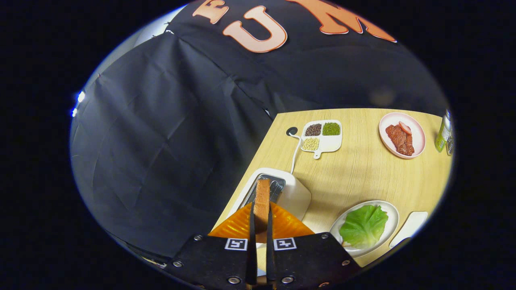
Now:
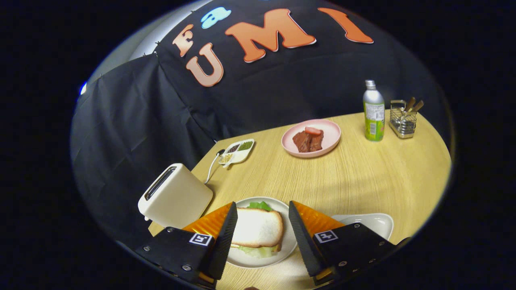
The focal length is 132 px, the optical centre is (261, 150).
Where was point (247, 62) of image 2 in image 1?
[325, 33]
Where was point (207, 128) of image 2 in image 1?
[257, 97]
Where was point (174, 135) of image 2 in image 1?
[218, 109]
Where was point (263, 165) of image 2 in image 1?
[363, 159]
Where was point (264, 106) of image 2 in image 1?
[340, 81]
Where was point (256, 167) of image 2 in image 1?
[355, 161]
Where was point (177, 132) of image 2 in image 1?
[221, 105]
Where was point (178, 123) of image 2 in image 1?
[221, 95]
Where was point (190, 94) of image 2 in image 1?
[233, 61]
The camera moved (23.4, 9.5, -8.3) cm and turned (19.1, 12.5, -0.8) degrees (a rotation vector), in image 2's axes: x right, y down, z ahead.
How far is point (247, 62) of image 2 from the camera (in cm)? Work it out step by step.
Match in image 1: (325, 33)
Lens distortion: too large to triangulate
Estimated depth ≈ 52.1 cm
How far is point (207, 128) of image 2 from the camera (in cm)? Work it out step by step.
Match in image 1: (257, 97)
Lens distortion: too large to triangulate
Estimated depth ≈ 103.6 cm
